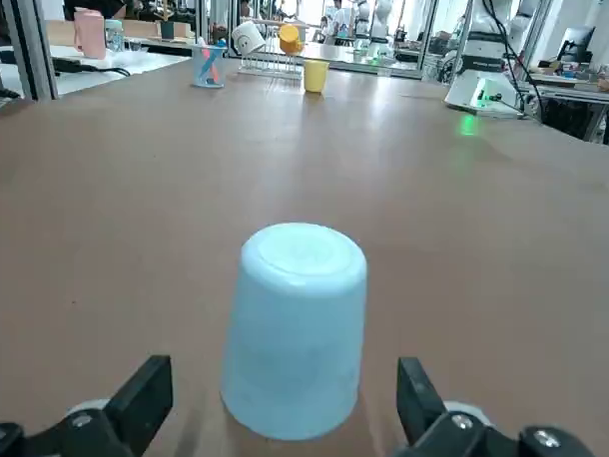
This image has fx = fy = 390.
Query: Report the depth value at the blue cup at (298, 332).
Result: 164 mm
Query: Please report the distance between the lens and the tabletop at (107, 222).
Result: 349 mm
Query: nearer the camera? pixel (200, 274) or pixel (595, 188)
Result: Pixel (200, 274)
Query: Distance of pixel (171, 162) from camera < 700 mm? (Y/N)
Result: Y
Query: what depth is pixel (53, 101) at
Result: 715 mm
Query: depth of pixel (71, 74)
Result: 1050 mm
